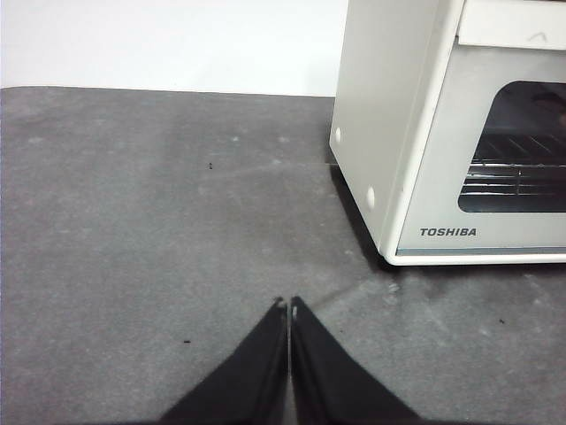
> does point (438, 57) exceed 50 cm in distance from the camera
No.
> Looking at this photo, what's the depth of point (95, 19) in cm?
59.1 cm.
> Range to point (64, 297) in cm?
27.4 cm.
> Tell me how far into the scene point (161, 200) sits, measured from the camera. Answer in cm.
38.4 cm.
